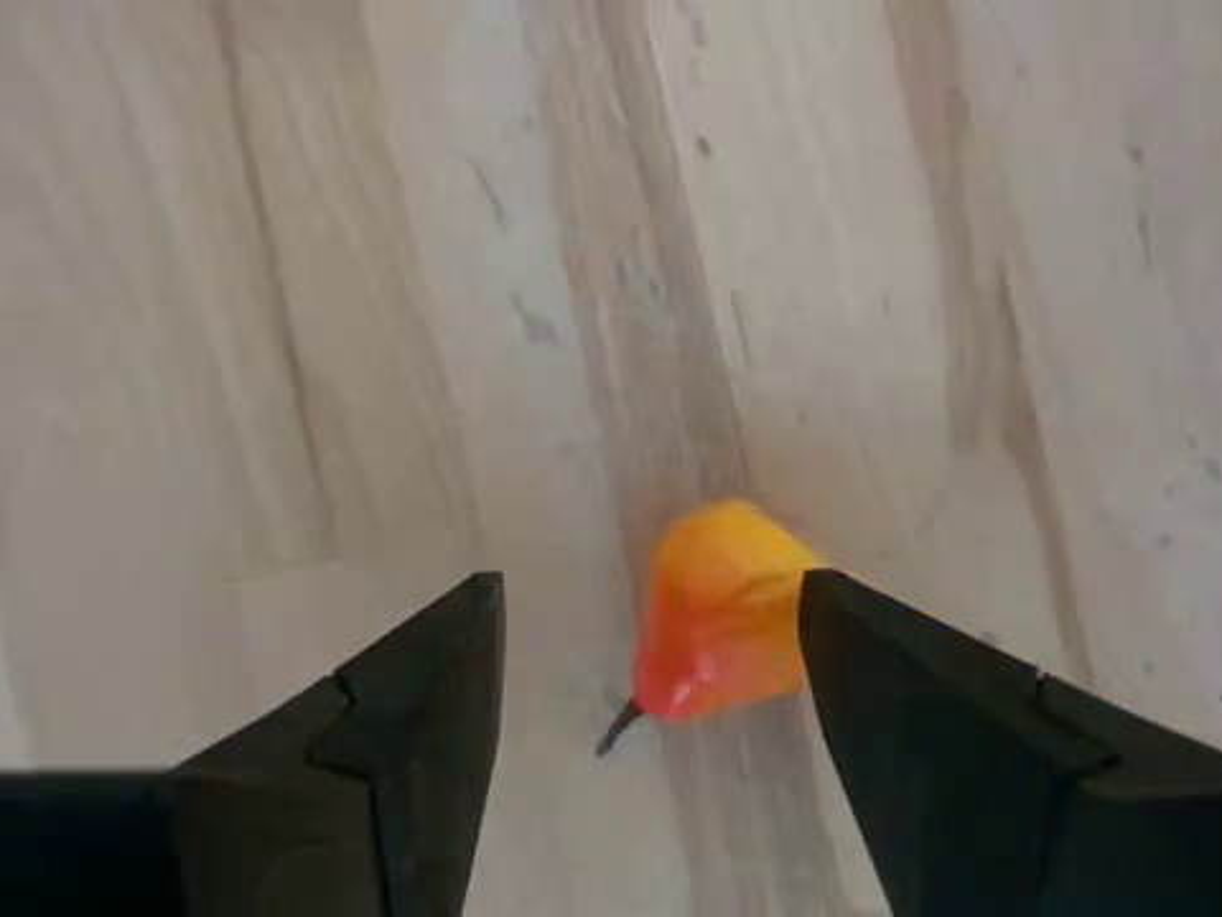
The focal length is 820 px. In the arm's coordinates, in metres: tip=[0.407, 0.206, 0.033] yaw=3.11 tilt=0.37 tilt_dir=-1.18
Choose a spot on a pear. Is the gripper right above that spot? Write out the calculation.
Pear: pixel (721, 612)
Spot straight below the gripper: (656, 582)
Error right in the image ≈ 0.009 m
Error up in the image ≈ -0.004 m
Image right, in the arm's axes = (cos(yaw), sin(yaw)) = (cos(3.11), sin(3.11)) = (-1.000, 0.032)
Image up, in the arm's axes = (-sin(yaw), cos(yaw)) = (-0.032, -1.000)
Move = error right × image right + error up × image up = 0.009 × (-1.000, 0.032) + (-0.004) × (-0.032, -1.000) = (-0.009, 0.004) m
Target = tip + move = (0.407, 0.206) + (-0.009, 0.004) = (0.398, 0.210) m
Length of the move = √((-0.009)² + 0.004²) = 0.010 m
Lined up (within 0.02 m)? 0.010 < 0.02, so yes
